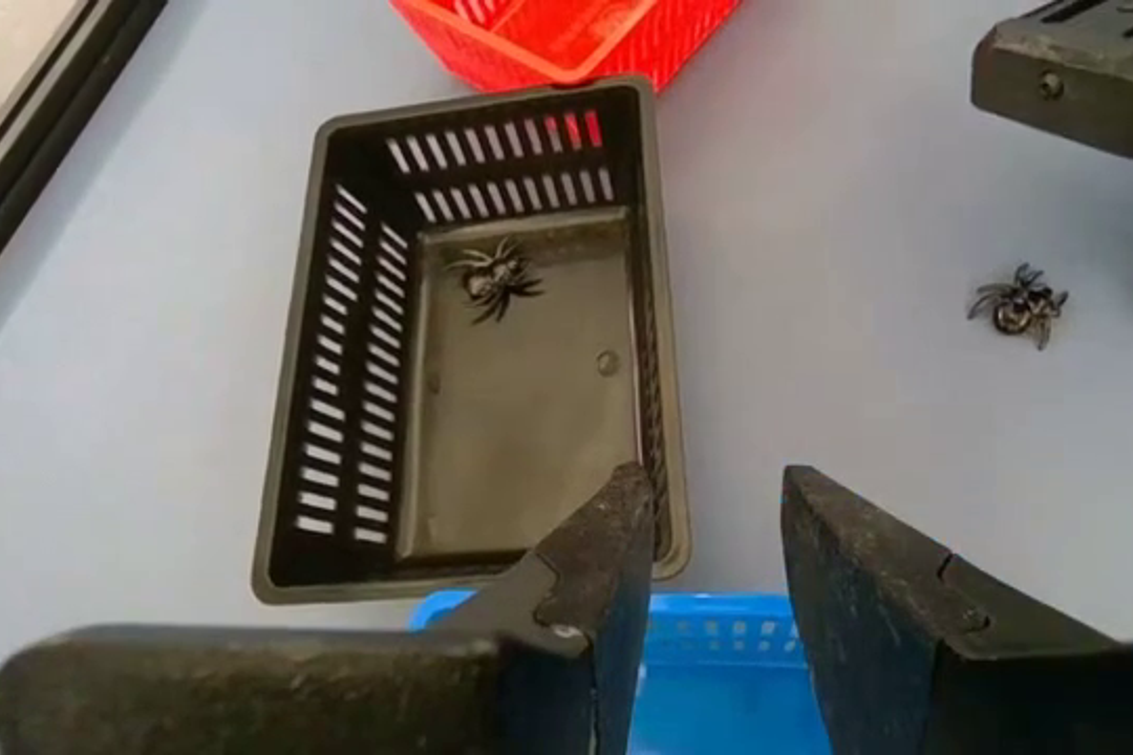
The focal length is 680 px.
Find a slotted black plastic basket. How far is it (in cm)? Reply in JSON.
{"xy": [420, 485], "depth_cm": 23.2}
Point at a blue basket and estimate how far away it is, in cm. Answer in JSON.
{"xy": [722, 688], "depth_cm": 20.0}
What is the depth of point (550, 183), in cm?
24.7
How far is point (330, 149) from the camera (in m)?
0.222
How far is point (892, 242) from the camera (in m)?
0.243
